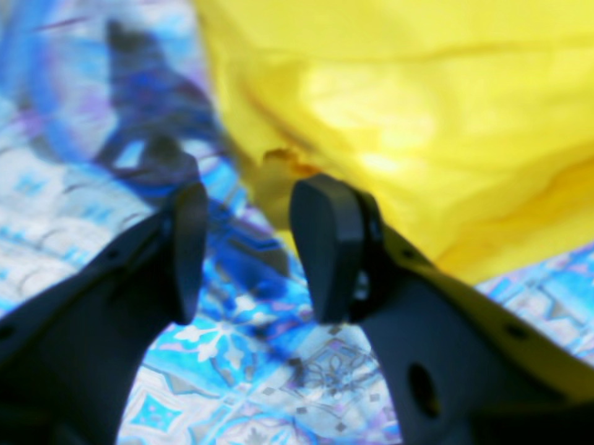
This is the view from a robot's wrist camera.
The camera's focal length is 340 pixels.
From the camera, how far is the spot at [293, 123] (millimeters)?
149
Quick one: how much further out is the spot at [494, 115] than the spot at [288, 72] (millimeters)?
23
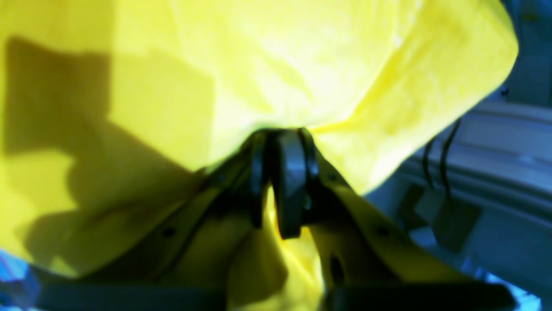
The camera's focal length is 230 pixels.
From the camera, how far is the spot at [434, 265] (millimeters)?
57
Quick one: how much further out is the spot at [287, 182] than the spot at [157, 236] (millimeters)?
31
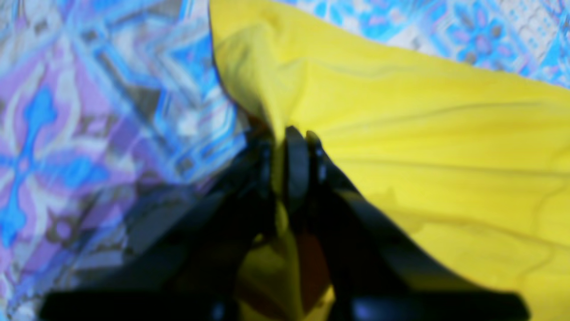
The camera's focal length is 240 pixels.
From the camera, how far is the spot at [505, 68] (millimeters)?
171
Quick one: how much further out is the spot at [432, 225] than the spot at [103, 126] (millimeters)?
24
